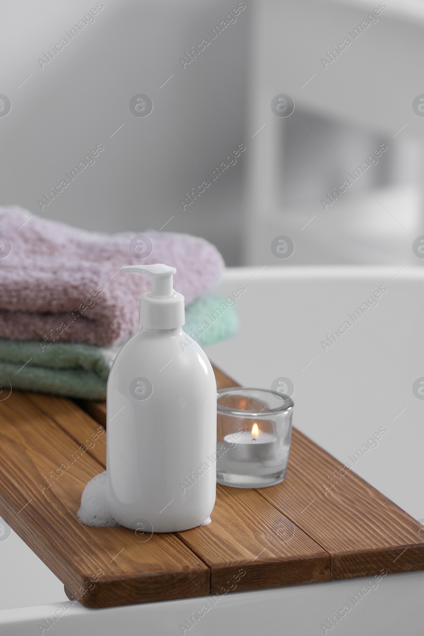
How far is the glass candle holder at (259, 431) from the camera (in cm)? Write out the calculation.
Edges: (255, 388), (255, 488)
Physical size ≈ 7.0 cm
Apparent size = 488 − 388 = 100 px
Focal length ≈ 2040 px
Distance from the camera = focal length × physical size ÷ apparent size = 2040 × 7.0 ÷ 100 = 142.8 cm
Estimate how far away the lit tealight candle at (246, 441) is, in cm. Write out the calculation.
Edges: (223, 439), (276, 439)
Physical size ≈ 3.7 cm
Apparent size = 276 − 223 = 53 px
Distance from the camera = focal length × physical size ÷ apparent size = 2040 × 3.7 ÷ 53 = 142.4 cm
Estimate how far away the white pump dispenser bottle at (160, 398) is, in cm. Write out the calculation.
Edges: (161, 264), (160, 532)
Physical size ≈ 17.8 cm
Apparent size = √((161 − 160)² + (532 − 264)²) = 268 px
Distance from the camera = focal length × physical size ÷ apparent size = 2040 × 17.8 ÷ 268 = 135.5 cm
